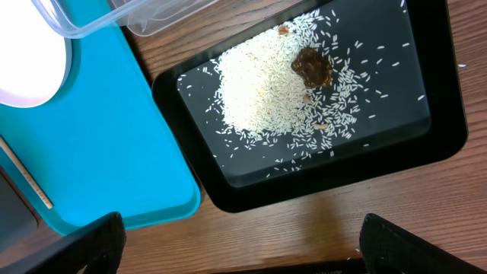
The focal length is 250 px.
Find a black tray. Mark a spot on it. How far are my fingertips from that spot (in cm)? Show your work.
Where the fingertips would meet: at (240, 226), depth ≈ 9.5 cm
Black tray: at (416, 136), depth ≈ 26.8 cm
Ahead = object depth - fingertip depth = 26.8 - 9.5 = 17.3 cm
Right of the fingertips ≈ 19.2 cm
Down from the fingertips ≈ -3.4 cm
Distance = sqrt(ahead^2 + right^2 + down^2) = sqrt(17.3^2 + 19.2^2 + (-3.4)^2) = 26.1 cm
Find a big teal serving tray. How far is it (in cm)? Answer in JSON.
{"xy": [92, 141], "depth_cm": 35.1}
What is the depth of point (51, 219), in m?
0.421
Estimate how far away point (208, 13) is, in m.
0.258
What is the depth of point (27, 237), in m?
0.475
